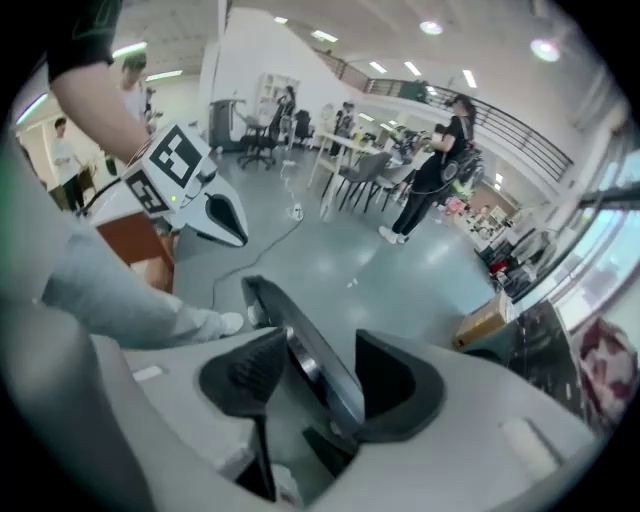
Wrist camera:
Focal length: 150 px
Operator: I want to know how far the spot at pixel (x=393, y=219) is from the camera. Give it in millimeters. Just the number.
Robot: 2037
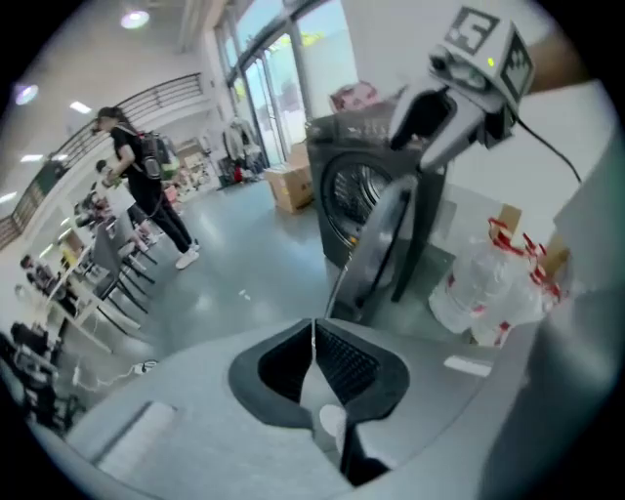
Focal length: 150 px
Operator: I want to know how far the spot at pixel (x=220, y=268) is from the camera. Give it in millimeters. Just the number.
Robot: 1122
